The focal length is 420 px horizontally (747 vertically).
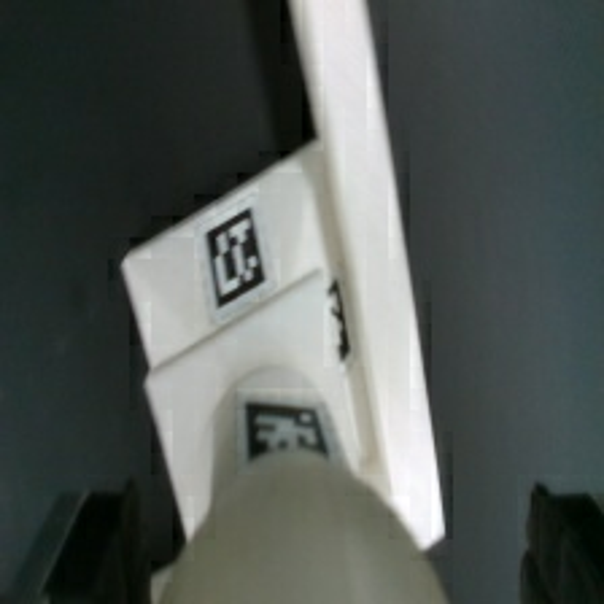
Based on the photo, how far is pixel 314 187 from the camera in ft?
0.570

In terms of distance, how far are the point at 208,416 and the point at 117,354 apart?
7.7 cm

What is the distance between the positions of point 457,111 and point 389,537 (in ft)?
0.493

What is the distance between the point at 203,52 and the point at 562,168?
16.7 cm

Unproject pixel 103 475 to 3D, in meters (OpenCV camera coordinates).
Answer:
(-0.091, 0.045, 0.192)

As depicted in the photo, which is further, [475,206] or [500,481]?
[500,481]

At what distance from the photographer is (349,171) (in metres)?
0.158

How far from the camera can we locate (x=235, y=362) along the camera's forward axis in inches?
5.05

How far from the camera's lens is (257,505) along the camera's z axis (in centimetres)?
7.2

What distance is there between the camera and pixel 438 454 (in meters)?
0.215

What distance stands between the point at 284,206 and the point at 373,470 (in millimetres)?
78

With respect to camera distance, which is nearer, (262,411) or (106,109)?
(262,411)

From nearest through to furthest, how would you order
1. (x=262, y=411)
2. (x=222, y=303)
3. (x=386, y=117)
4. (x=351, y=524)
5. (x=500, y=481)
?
(x=351, y=524)
(x=262, y=411)
(x=222, y=303)
(x=386, y=117)
(x=500, y=481)

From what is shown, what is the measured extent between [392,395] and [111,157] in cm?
12.7

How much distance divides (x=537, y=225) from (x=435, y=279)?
52 millimetres

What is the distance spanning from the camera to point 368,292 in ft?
0.545

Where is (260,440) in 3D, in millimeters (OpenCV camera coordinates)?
(-11, 19, 102)

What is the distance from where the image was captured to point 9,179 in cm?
16.9

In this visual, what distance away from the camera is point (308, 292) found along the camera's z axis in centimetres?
12.8

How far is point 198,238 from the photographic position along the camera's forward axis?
172mm

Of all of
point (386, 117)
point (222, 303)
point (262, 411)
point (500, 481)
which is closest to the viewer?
point (262, 411)

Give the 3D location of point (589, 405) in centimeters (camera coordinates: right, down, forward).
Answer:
(14.8, 3.2, 22.4)
